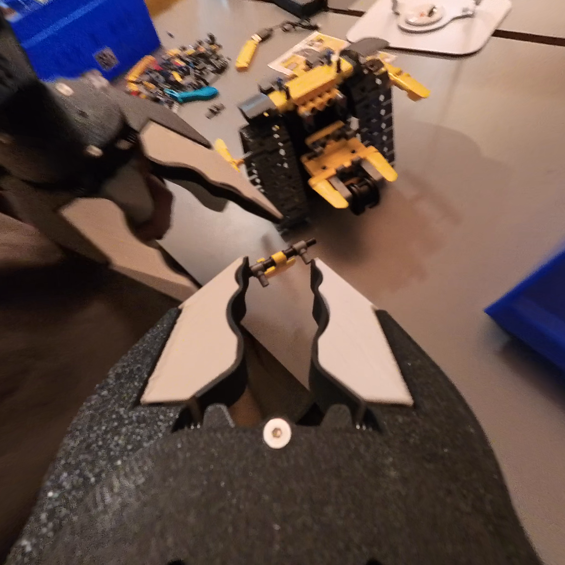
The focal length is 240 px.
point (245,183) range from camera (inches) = 6.4
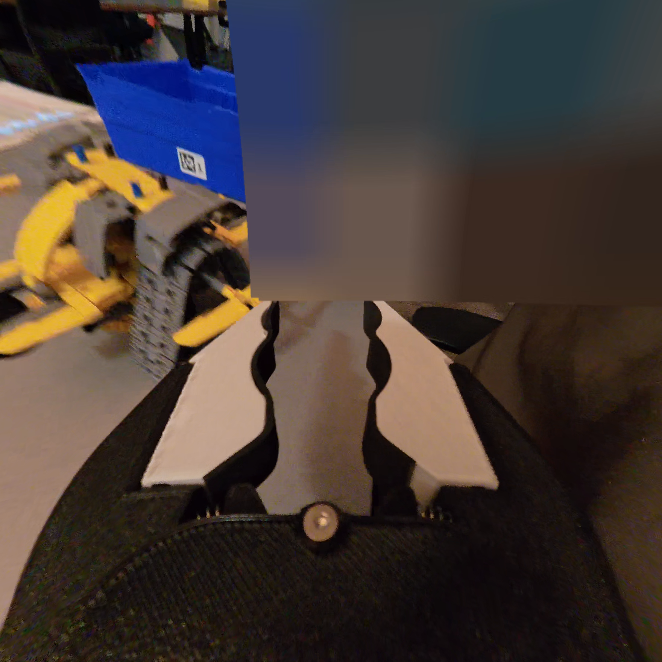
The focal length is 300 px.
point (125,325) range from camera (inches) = 8.6
